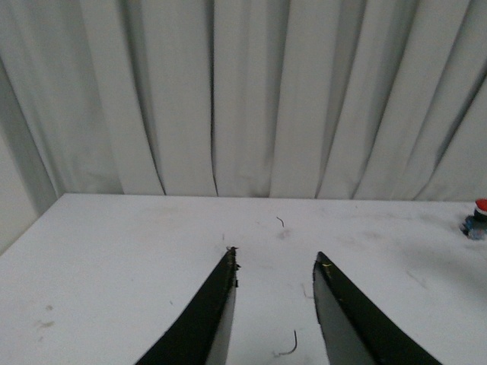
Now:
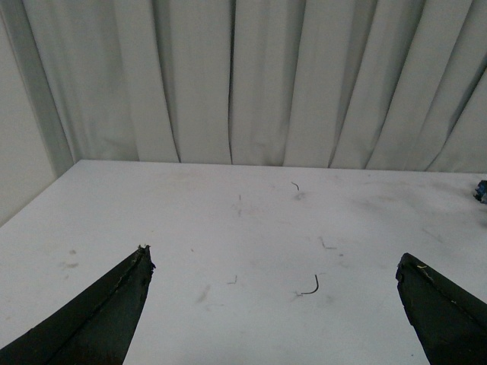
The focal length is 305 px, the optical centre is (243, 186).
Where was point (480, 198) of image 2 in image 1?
[467, 233]
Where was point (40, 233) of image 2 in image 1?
[17, 284]
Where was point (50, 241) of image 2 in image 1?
[27, 294]
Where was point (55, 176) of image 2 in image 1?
[37, 215]
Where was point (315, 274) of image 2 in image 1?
[294, 330]
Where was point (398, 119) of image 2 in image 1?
[384, 154]
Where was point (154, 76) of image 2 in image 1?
[133, 115]
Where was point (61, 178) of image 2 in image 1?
[42, 217]
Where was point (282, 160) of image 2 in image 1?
[268, 191]
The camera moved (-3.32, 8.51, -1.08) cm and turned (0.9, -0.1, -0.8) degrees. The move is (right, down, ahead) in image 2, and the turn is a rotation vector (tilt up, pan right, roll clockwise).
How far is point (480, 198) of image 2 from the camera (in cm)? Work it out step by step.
In image 1: (467, 233)
Lens distortion: small
Corrected for the turn = (467, 233) rotated by (-0.9, 0.1, 0.8) degrees = (468, 241)
Parallax in y = 241 − 198 = 43 px
Pixels from centre = 241 − 186 = 55 px
Depth = (focal length × move down − pixels from centre × move ahead) / parallax = (305 × 8.51 − 55 × (-1.08)) / 43 = (2595.55 − (-59.4)) / 43 = 2654.95 / 43 = 61.7 cm
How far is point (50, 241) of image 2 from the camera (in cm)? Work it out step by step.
In image 1: (27, 294)
Lens distortion: small
Corrected for the turn = (27, 294) rotated by (-0.9, 0.1, 0.8) degrees = (25, 296)
Parallax in y = 296 − 241 = 55 px
Pixels from centre = 296 − 186 = 110 px
Depth = (focal length × move down − pixels from centre × move ahead) / parallax = (305 × 8.51 − 110 × (-1.08)) / 55 = (2595.55 − (-118.8)) / 55 = 2714.35 / 55 = 49.4 cm
